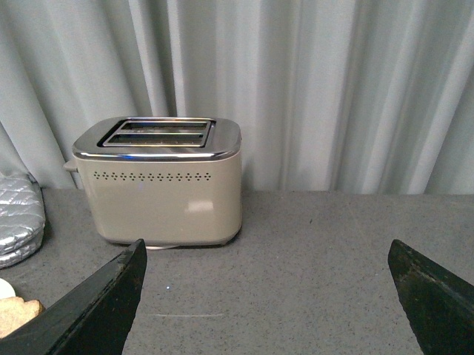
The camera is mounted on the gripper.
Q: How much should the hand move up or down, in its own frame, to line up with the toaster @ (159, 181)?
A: 14.1 cm down
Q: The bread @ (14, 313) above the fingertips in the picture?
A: no
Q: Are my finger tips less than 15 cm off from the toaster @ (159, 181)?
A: no
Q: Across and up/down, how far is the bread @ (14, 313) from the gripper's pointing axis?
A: 29.1 cm left; 26.2 cm down
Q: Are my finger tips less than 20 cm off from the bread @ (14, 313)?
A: no
